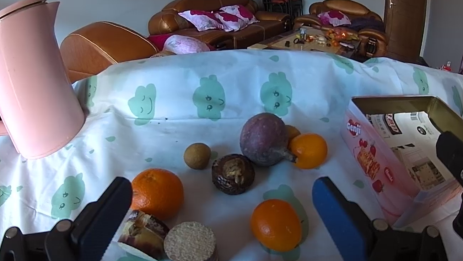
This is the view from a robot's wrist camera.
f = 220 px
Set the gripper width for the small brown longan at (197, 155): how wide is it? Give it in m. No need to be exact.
Around 0.03 m.
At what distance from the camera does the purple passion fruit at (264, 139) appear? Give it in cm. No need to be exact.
Around 19 cm.
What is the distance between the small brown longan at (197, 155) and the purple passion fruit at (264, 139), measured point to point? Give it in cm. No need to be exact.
Around 7 cm.
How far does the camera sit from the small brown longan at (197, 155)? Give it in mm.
Around 205 mm.
